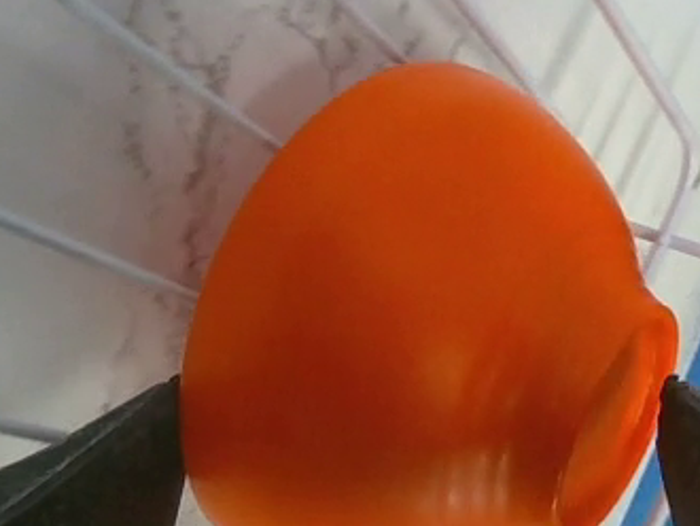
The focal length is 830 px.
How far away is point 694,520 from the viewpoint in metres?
0.122

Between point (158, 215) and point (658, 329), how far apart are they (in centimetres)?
9.7

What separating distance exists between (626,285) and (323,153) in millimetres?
57

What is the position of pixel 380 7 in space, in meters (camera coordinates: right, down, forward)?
(0.007, -0.057, 0.188)

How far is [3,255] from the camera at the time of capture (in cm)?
14.8

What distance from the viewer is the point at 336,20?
0.181m

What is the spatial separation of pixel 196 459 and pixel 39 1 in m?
0.080

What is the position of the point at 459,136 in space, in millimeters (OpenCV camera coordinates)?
(19, -22, 142)

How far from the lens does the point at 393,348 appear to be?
127mm

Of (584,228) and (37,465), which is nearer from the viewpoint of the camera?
(37,465)

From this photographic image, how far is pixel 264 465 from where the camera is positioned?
134 millimetres

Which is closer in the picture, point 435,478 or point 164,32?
point 435,478

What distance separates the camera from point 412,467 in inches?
5.04

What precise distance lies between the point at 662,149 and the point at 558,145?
0.169m

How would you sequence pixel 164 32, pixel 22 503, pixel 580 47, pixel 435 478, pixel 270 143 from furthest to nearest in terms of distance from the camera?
1. pixel 580 47
2. pixel 270 143
3. pixel 164 32
4. pixel 435 478
5. pixel 22 503

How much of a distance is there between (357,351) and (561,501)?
4.3 cm

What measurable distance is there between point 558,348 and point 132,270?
8.3 centimetres

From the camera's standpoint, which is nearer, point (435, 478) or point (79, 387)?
point (435, 478)

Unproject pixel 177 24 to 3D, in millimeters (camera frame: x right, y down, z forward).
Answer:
(-31, -44, 157)

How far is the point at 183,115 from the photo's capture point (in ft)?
0.535

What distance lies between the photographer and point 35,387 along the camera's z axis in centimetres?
15.9

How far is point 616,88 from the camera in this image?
265mm

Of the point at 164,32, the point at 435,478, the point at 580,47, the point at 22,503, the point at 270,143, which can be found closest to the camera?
the point at 22,503
